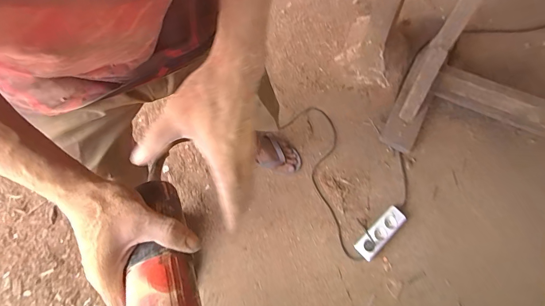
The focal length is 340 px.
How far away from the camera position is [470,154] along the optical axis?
1233 millimetres

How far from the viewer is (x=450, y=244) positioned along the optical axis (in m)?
1.128

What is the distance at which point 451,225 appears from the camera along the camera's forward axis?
114.4 cm

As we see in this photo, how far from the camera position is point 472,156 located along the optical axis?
1.228 metres

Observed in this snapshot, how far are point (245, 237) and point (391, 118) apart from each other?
66.9 centimetres

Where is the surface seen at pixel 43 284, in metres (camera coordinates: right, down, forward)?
(-0.687, 0.393, 1.028)

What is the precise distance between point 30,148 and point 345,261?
0.971 meters

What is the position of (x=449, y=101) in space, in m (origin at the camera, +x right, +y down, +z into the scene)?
(0.639, -0.188, 1.237)

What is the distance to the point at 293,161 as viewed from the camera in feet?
3.955

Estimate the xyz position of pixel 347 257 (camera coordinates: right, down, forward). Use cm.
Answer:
(23.9, 33.6, 110.1)

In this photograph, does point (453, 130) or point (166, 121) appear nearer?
point (166, 121)

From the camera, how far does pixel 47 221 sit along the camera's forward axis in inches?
42.96

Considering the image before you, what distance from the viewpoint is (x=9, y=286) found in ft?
3.361

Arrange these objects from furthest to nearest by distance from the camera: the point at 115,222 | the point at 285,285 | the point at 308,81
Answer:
1. the point at 308,81
2. the point at 285,285
3. the point at 115,222

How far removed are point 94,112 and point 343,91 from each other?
0.986m

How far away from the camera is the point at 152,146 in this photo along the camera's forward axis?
0.330 m

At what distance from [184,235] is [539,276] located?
121.8cm

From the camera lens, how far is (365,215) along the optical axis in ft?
3.745

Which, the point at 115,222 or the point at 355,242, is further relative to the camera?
the point at 355,242

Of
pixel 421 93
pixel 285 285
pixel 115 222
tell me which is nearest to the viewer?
pixel 115 222

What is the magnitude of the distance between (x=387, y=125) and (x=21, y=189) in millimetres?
1272

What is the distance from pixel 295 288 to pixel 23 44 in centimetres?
98.9

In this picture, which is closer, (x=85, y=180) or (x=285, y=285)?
(x=85, y=180)
